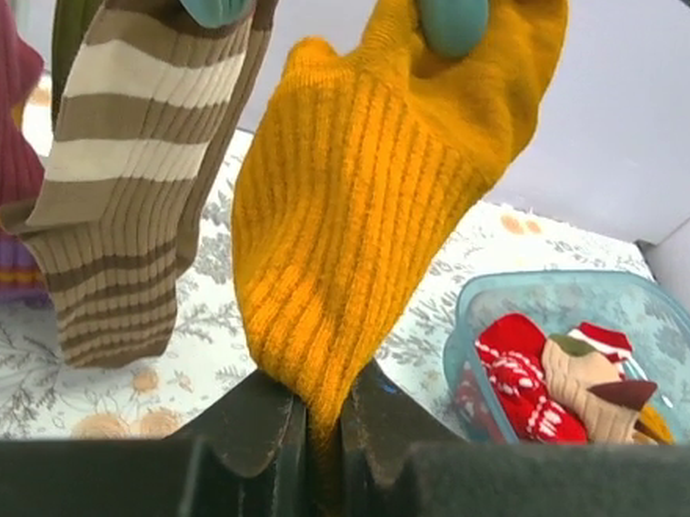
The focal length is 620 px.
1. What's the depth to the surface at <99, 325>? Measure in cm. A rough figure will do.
36 cm.
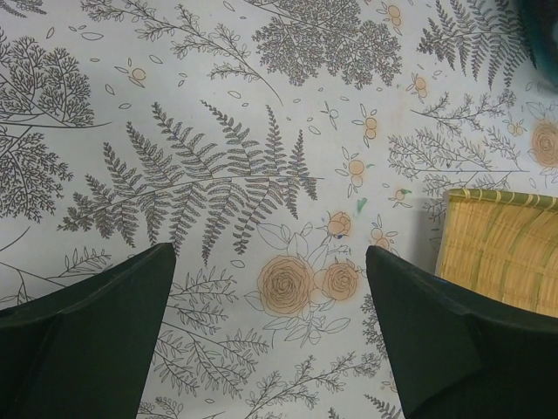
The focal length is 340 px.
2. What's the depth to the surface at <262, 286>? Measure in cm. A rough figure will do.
22 cm.
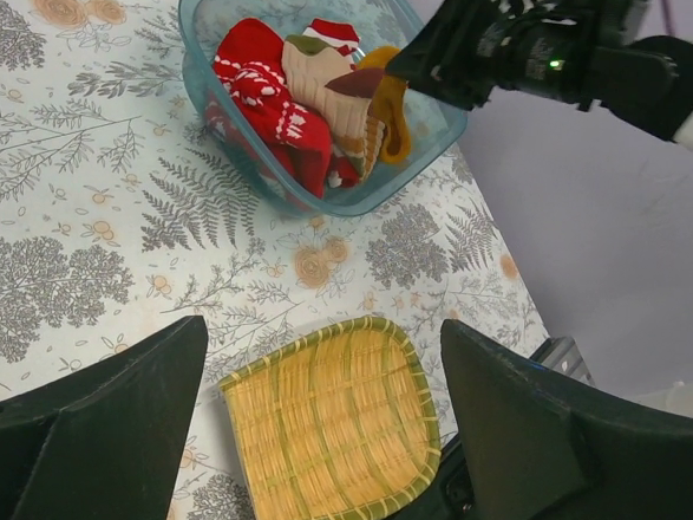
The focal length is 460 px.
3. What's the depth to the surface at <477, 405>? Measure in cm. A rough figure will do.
11 cm.
